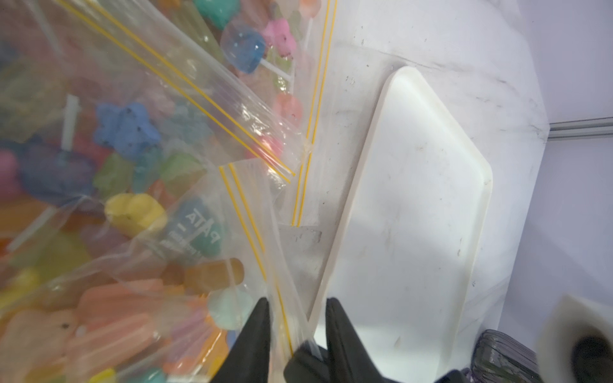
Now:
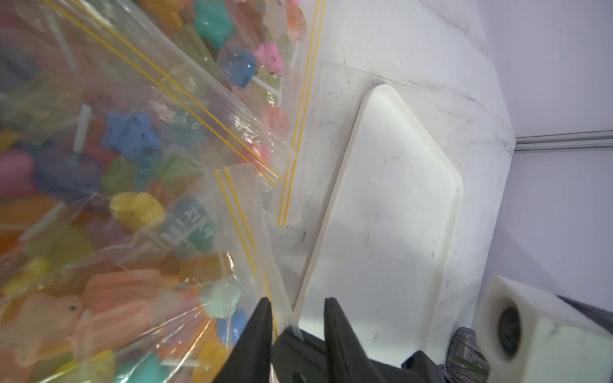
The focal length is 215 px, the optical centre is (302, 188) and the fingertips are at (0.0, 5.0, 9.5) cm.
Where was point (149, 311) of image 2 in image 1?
[152, 325]
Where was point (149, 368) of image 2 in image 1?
out of view
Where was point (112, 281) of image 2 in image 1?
[109, 294]
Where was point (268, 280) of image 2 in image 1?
[279, 287]
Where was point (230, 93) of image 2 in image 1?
[236, 78]
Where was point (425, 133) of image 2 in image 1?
[452, 121]
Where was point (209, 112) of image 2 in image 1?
[213, 101]
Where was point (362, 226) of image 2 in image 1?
[382, 224]
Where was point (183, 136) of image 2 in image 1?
[185, 129]
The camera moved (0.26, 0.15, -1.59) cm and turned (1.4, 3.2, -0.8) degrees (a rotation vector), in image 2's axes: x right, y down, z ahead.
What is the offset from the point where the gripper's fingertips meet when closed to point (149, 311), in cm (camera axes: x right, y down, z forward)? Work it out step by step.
Match in image 1: (152, 325)
Lens distortion: small
Corrected for the turn = (152, 325) rotated by (-1.4, -3.2, 0.8) degrees = (129, 336)
Parallax in y = 336 - 311 = 25 px
Pixels from centre = 336 - 188 = 148 px
Depth = (focal length * move down - pixels from centre * move ahead) / parallax = (215 * 0.15 - 148 * (-1.59)) / 25 = (32.25 - (-235.32)) / 25 = 267.57 / 25 = 10.7 cm
Right of the camera ~ -7.6 cm
Down from the camera ~ 5.8 cm
From the fingertips = (right, down, depth) - fingertips = (-7.6, 5.8, 10.7) - (0.0, 5.0, 9.5) = (-7.6, 0.8, 1.2) cm
Between the fingers? no
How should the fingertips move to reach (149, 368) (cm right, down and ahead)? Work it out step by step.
Match in image 1: out of view, so can't triangulate
Estimated depth ~ 10.5 cm
Right of the camera ~ -7.5 cm
Down from the camera ~ 8.2 cm
From the fingertips = (right, down, depth) - fingertips = (-7.5, 8.2, 10.5) - (0.0, 5.0, 9.5) = (-7.5, 3.2, 1.0) cm
Between the fingers? no
